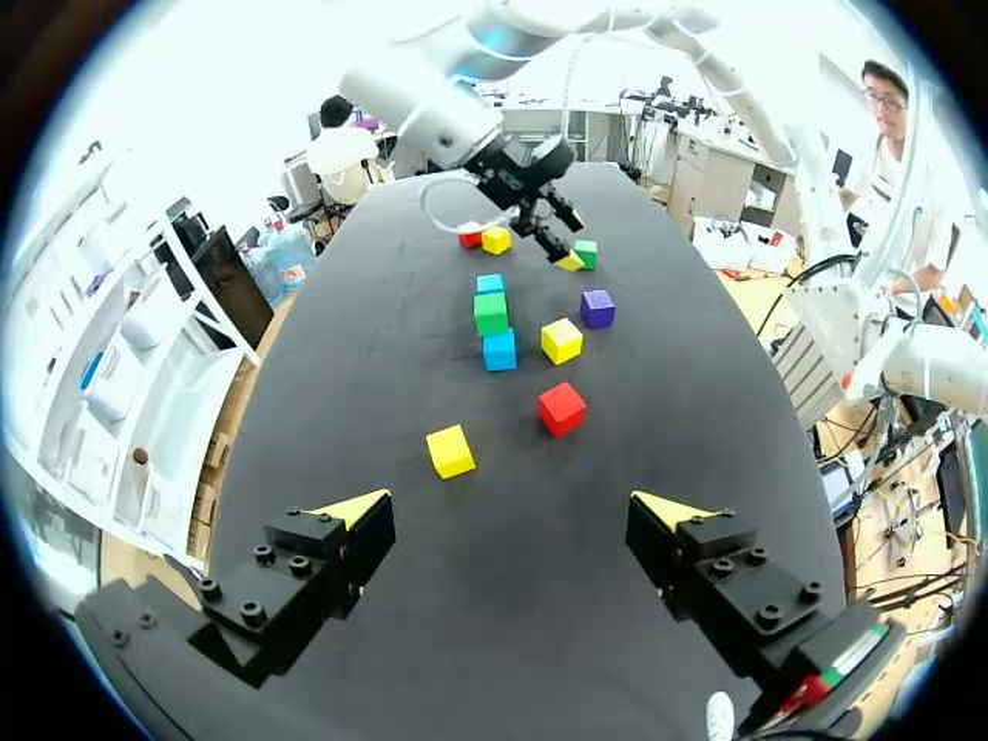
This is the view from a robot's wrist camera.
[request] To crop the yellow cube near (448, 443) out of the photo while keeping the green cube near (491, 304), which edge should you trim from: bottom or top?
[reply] bottom
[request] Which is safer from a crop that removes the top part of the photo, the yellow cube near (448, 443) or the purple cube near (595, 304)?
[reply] the yellow cube
